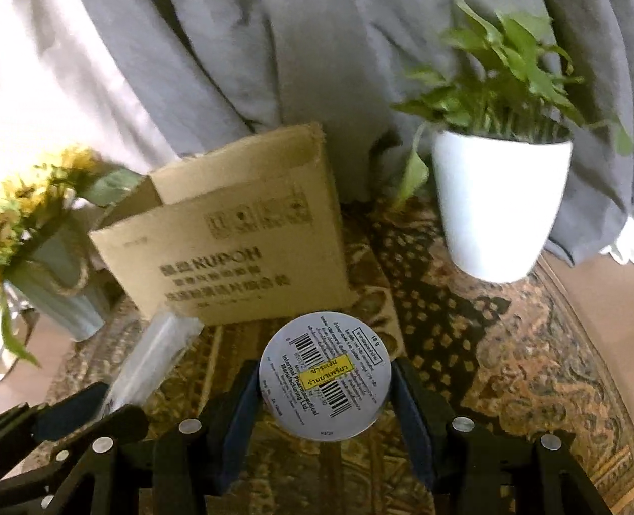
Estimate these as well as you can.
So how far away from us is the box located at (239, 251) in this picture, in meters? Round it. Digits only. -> 0.25
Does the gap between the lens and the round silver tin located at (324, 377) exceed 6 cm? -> yep
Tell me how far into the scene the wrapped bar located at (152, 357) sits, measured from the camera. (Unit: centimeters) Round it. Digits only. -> 11
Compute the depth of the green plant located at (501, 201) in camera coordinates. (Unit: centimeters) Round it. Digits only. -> 22
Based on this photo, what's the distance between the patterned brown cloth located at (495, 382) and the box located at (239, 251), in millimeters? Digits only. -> 234
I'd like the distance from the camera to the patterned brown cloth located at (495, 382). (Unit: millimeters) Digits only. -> 198
